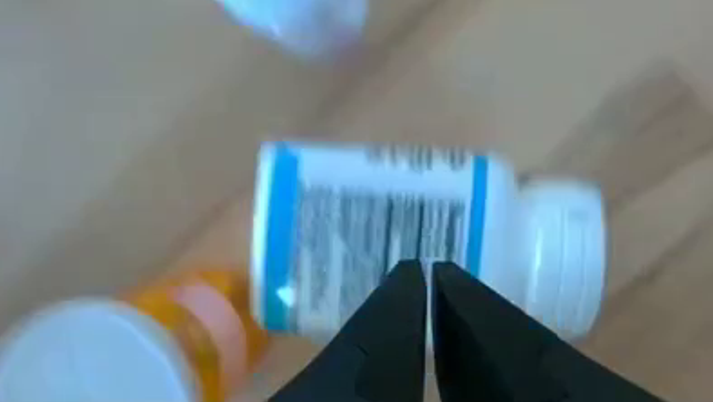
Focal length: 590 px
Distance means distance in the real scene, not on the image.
Q1. distance from the spot at 617,343 to the spot at 605,42? Roughly is fine.
A1. 9 centimeters

Q2. Report the depth value at the spot at 670,239. Roughly is fine.
A2. 17 centimeters

Q3. Depth to the spot at 617,343, please. Roughly is fine.
A3. 17 centimeters

Q4. Estimate how far the spot at 183,76 lies from the spot at 670,239 in the physical scene. Roughly is fine.
A4. 15 centimeters

Q5. Could you check if the spot at 552,113 is closer to the camera than 8 centimeters? Yes or no?
A5. No

Q6. What's the camera's distance to the spot at 605,42? Roughly is fine.
A6. 16 centimeters

